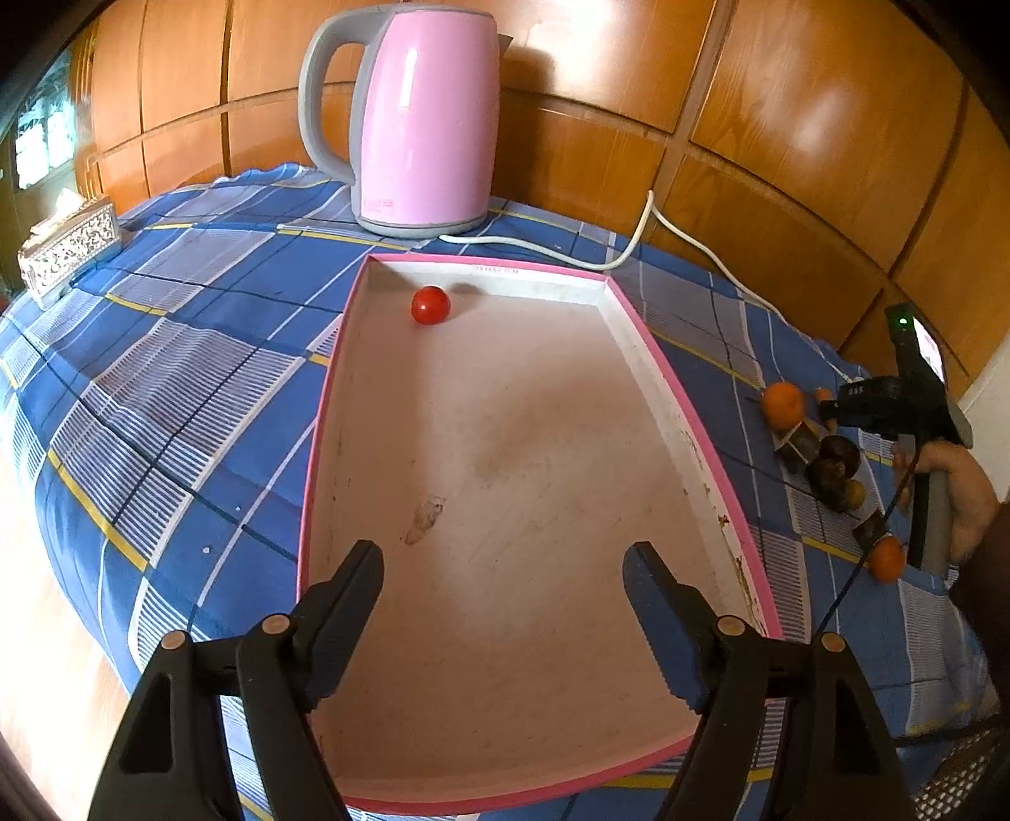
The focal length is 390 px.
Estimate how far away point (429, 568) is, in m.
0.150
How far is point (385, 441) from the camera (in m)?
0.184
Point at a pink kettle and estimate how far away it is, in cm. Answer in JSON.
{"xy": [420, 120], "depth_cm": 24.3}
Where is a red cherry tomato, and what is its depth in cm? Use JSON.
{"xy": [431, 305], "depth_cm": 23.0}
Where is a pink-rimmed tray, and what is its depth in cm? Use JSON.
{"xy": [657, 360], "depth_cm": 22.6}
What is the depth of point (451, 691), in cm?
12.1
